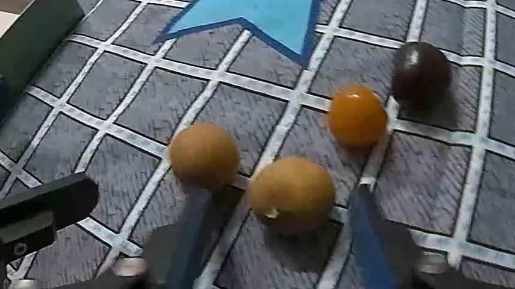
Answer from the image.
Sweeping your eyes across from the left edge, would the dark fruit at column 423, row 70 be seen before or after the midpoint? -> After
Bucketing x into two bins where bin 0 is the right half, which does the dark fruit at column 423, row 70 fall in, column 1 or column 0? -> Column 0
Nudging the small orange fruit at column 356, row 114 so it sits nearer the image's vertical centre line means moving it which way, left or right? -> Left
